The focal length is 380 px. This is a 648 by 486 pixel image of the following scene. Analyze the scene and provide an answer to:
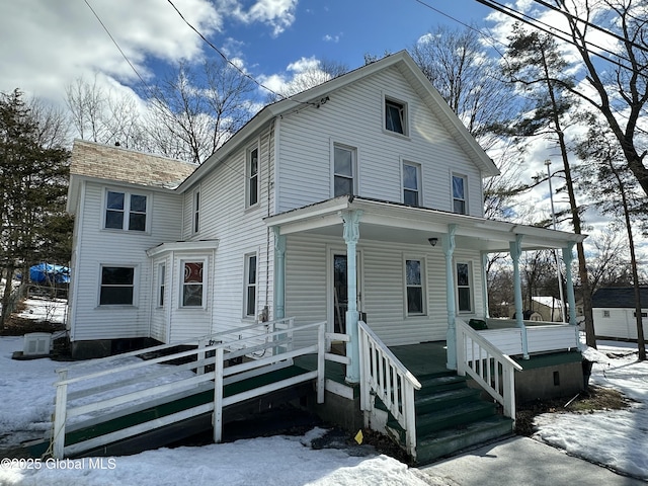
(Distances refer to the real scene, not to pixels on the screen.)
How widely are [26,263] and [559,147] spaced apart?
23.0 m

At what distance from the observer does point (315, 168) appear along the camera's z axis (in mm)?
8758

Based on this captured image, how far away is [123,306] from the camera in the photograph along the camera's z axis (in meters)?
12.4

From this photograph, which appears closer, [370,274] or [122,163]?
[370,274]

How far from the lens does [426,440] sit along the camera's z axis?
504cm

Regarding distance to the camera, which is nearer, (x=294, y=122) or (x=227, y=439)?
(x=227, y=439)

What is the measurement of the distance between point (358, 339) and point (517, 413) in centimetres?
362

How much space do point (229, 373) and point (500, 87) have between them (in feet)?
63.2

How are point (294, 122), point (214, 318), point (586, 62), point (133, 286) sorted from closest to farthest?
point (294, 122)
point (214, 318)
point (133, 286)
point (586, 62)

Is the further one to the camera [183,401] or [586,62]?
[586,62]

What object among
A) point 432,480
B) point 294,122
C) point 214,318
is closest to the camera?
point 432,480

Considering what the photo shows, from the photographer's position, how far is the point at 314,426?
5984 millimetres

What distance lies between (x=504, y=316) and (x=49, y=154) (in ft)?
113

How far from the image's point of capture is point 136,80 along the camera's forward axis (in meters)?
8.66

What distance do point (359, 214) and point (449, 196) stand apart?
5918 millimetres

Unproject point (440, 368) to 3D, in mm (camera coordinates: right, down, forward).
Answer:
(2136, 2284, 7031)

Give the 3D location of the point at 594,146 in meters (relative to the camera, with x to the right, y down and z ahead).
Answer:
(10.54, -3.76, 14.98)

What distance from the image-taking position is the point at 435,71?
20.5 meters

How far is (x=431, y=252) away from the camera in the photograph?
1048 centimetres

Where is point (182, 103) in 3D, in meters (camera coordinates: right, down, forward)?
(-8.68, -8.55, 23.64)

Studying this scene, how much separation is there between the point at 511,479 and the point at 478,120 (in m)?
19.0

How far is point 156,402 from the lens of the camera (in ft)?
18.8

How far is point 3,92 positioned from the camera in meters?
16.5
